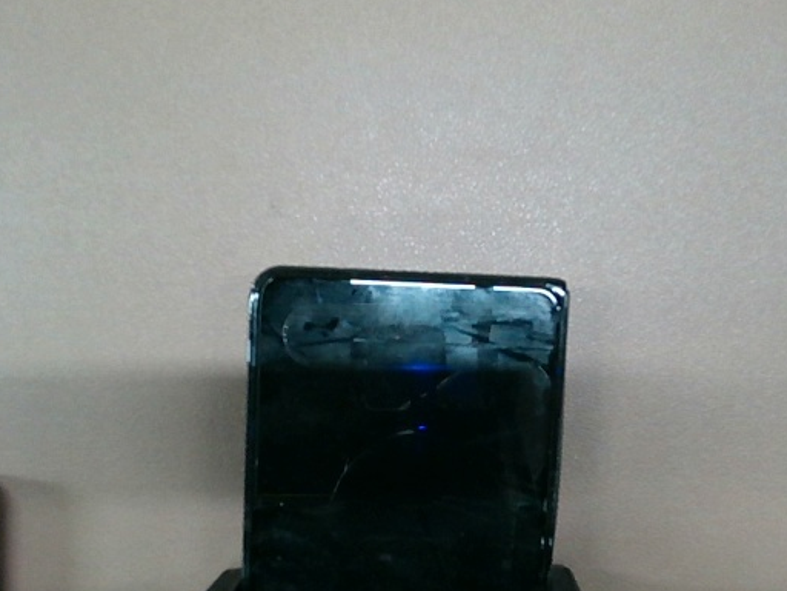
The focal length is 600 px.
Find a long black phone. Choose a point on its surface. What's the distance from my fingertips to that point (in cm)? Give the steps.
Where the fingertips would meet: pixel (394, 590), depth ~ 16.4 cm
Long black phone: pixel (408, 390), depth ~ 13.0 cm
Ahead = object depth - fingertip depth = 13.0 - 16.4 = -3.4 cm
Right of the fingertips ~ 0.5 cm
Down from the fingertips ~ -5.7 cm
Total distance = sqrt(ahead**2 + right**2 + down**2) = sqrt((-3.4)**2 + 0.5**2 + (-5.7)**2) = 6.7 cm
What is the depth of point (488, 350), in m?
0.130
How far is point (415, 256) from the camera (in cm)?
14.0
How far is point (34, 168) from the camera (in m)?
0.137
